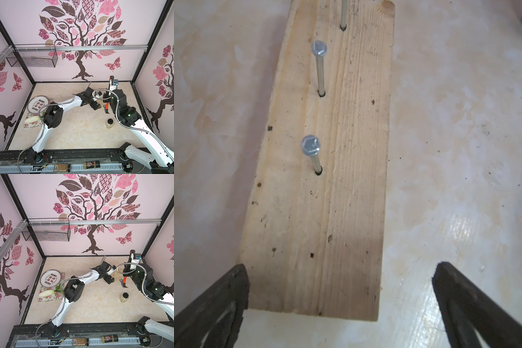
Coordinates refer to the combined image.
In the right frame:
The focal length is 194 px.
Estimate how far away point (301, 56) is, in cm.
13.6
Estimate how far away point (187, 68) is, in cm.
16.9
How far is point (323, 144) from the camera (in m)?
0.12
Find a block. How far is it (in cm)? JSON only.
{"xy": [323, 211], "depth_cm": 11.4}
